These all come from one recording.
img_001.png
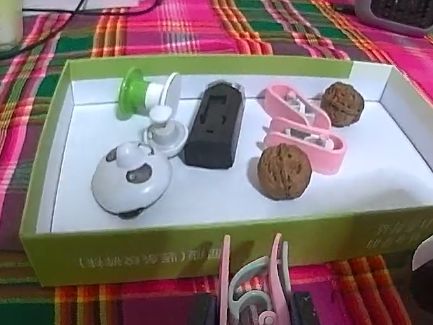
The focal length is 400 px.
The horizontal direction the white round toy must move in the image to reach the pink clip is right.
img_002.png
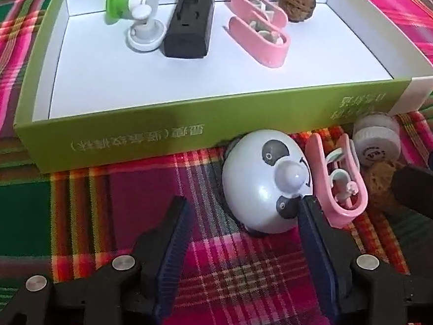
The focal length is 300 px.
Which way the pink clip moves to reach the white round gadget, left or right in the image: left.
